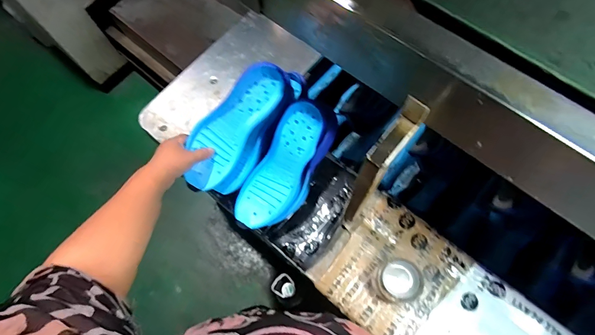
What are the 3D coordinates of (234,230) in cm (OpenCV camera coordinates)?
(-27.3, 27.2, 142.9)

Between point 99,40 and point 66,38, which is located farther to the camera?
point 99,40

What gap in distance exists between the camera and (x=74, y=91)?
1.525 m

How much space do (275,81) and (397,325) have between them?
521 mm

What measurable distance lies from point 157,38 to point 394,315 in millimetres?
1207

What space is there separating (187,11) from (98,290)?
47.28 inches

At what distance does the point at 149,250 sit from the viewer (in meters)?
1.373

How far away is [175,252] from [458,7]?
1.338 m

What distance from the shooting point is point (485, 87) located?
32.6 centimetres

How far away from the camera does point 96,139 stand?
1.664 m

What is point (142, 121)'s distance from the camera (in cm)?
80.5

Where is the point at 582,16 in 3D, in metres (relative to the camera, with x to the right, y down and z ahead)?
(0.283, -0.150, 0.358)

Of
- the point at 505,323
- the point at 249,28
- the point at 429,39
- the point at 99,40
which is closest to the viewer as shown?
the point at 429,39

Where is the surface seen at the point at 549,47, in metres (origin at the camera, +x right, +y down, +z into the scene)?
(0.243, -0.116, 0.344)

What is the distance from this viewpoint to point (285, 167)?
25.69 inches

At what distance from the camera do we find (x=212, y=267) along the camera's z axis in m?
1.389

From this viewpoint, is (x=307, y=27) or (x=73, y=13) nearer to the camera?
(x=307, y=27)

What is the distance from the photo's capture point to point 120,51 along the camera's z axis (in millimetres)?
1627

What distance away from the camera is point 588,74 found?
32.6 cm

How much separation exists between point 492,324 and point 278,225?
17.69 inches

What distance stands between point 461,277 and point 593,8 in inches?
19.23

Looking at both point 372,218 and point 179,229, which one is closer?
point 372,218

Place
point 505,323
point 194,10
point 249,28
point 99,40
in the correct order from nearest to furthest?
point 505,323, point 249,28, point 194,10, point 99,40
